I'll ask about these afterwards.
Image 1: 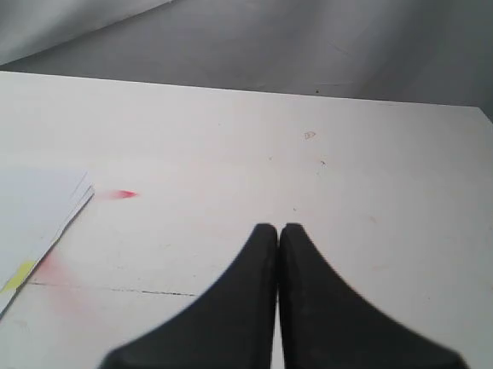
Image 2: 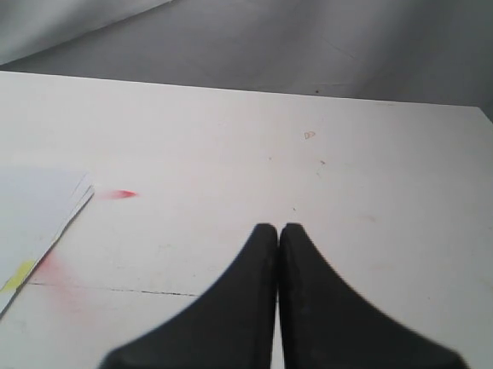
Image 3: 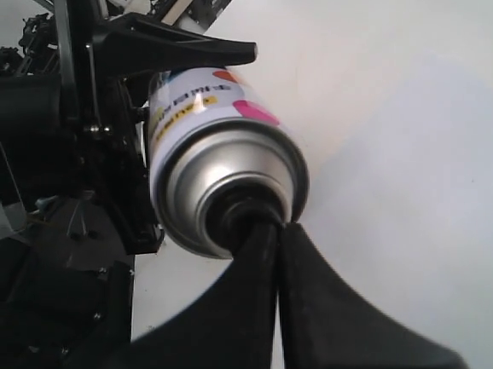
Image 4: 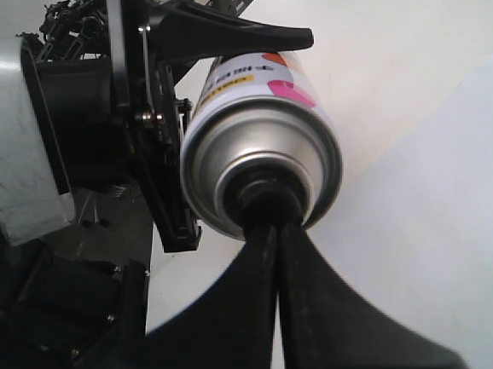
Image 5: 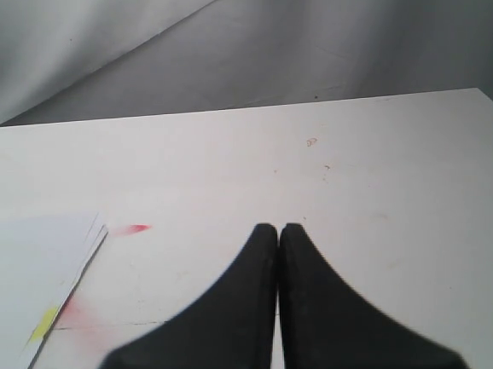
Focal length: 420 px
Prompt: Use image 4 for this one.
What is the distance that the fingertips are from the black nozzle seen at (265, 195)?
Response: 2.3 cm

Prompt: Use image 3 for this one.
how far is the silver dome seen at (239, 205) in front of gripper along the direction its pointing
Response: 1.4 cm

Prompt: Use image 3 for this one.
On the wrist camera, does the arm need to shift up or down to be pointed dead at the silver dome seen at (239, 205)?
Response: up

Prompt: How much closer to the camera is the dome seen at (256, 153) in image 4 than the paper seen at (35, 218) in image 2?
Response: 25.8 cm

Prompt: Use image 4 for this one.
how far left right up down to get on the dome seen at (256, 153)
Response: 0.6 cm to the left and 2.9 cm up

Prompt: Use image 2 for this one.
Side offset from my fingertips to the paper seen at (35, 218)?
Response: 21.6 cm to the left

